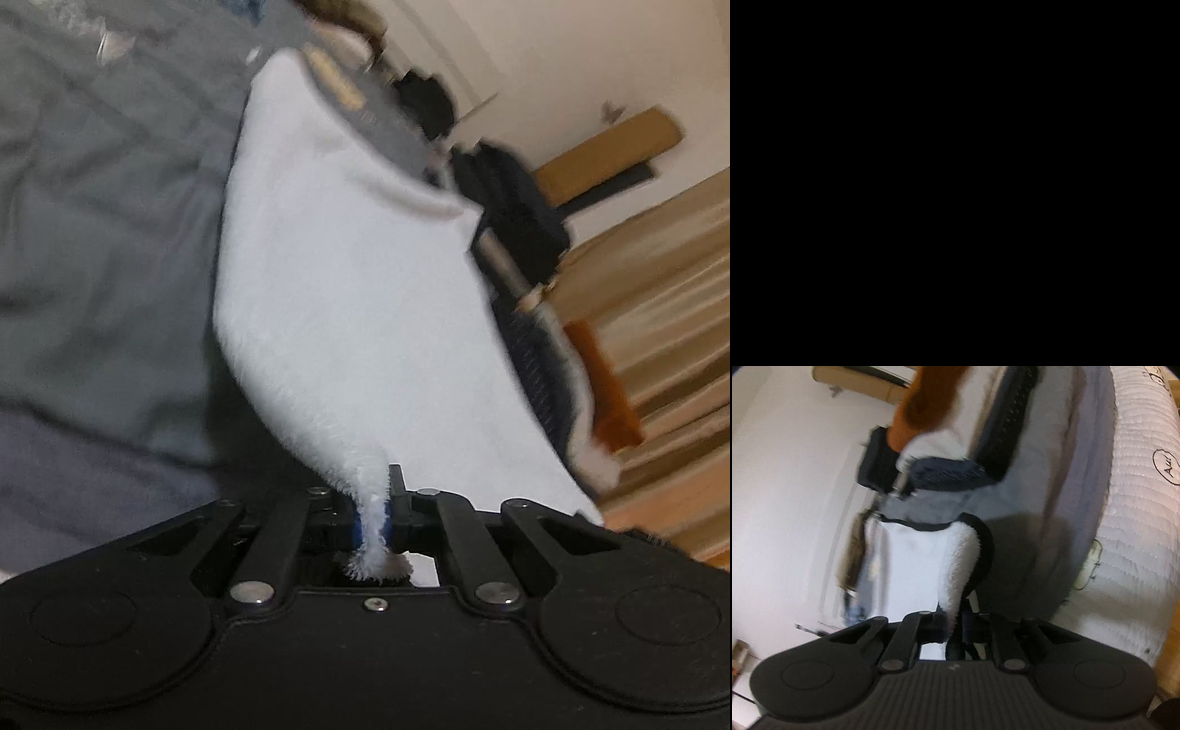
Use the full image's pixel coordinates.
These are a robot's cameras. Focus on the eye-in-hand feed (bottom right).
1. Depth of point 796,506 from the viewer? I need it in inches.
I'd estimate 60.4 inches.
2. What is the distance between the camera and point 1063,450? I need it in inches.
Maybe 7.1 inches.
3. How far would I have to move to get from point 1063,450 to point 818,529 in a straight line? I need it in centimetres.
202.5 centimetres
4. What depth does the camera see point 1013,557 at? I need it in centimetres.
Around 19.6 centimetres.
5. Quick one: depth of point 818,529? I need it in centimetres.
The depth is 165.0 centimetres.
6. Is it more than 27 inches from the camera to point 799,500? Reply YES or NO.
YES
